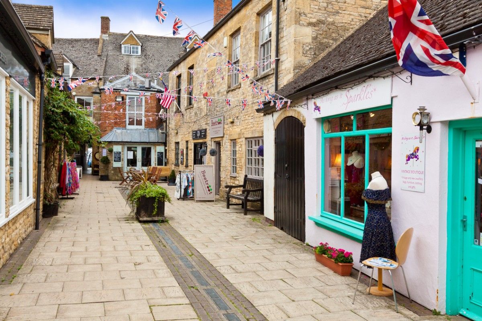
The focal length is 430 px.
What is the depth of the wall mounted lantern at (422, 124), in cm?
466.8
